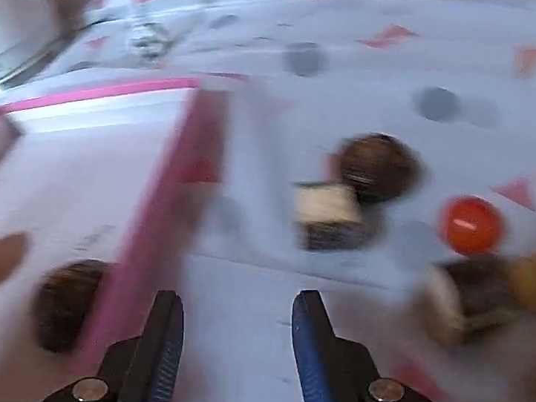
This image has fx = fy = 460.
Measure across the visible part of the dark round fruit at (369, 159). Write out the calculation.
Physical size ≈ 4.1 cm
Endpoints: (350, 138), (401, 196)
Size in the image = √((401 - 350)² + (196 - 138)²) = 77 px
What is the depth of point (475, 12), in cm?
33.1
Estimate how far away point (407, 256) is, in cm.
20.1
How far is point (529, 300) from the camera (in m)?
0.158
